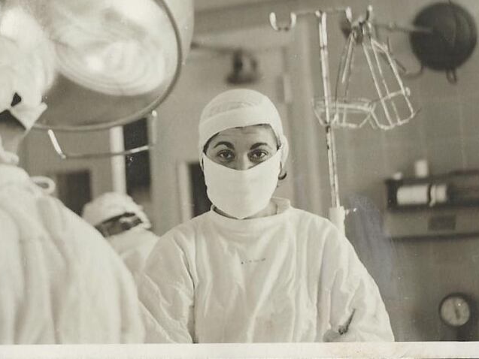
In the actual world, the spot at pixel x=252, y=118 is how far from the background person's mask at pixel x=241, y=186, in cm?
13.9 cm.
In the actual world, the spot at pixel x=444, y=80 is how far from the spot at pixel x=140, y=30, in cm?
62.5 cm.
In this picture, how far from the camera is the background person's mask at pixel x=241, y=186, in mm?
1873 mm.
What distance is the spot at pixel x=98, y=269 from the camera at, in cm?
188.5 cm.
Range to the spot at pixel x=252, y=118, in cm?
187.5 cm.
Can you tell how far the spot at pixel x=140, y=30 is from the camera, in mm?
1901 mm.
